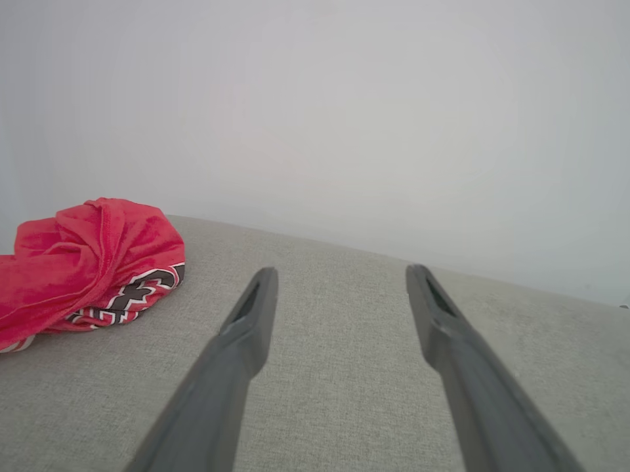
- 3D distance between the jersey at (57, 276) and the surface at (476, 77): 0.582 m
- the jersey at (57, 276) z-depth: 0.259 m
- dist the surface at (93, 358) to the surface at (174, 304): 0.077 m
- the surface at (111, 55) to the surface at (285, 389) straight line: 0.566 m
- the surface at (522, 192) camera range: 0.564 m
